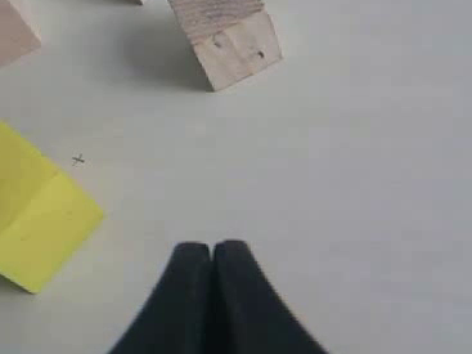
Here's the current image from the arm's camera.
(1) Does the yellow cube at pixel [13, 207] lie to the right of the claw here?
Solution: no
(2) Does the gripper undershoot the yellow cube at pixel [13, 207] with its fingertips when it advances 0.09 meters in its pointing direction?
Solution: yes
